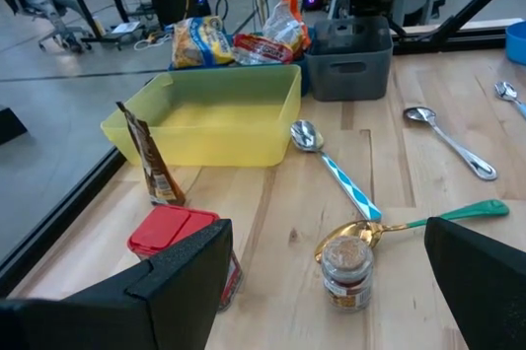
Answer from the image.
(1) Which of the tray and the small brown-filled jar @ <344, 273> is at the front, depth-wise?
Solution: The small brown-filled jar.
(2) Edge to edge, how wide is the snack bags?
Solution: Approx. 0.100m.
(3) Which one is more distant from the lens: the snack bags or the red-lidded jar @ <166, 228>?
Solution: The snack bags.
